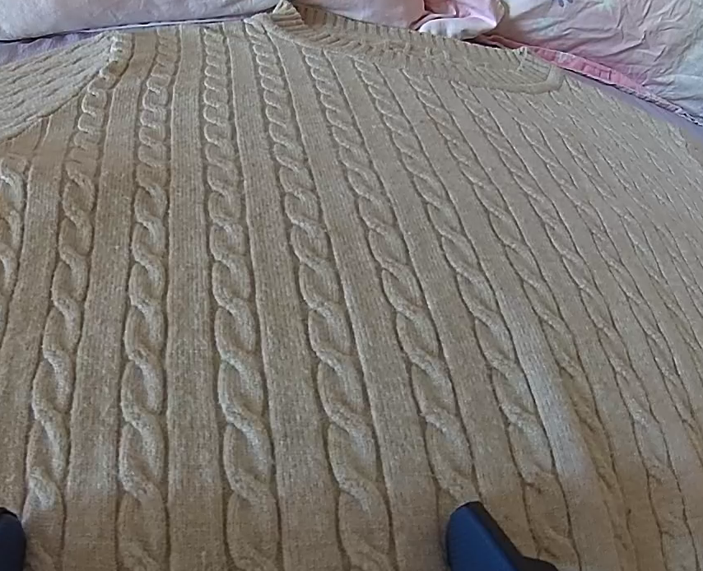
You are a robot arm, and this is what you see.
1. Which is farther from the spot the photo was taken from, pixel column 326, row 39 or pixel column 299, row 389?
Looking at pixel column 326, row 39 and pixel column 299, row 389, the one further back is pixel column 326, row 39.
2. Estimate how far from the lens pixel column 532, row 433 is. Measure in cm.
The distance from the camera to pixel column 532, row 433 is 13.2 cm.
3. checking depth order, pixel column 633, row 297 or pixel column 267, row 457 nearer the camera?
Pixel column 633, row 297 and pixel column 267, row 457 differ in depth, and the closer of them is pixel column 267, row 457.
4. What is the range offset of pixel column 463, row 30 behind pixel column 79, row 295 (cm)?
Pixel column 463, row 30 is farther from the camera than pixel column 79, row 295 by 20.2 cm.
5. Estimate the true distance between pixel column 463, row 30 and pixel column 299, row 389. Measure in cm.
The vector from pixel column 463, row 30 to pixel column 299, row 389 has a length of 31.4 cm.
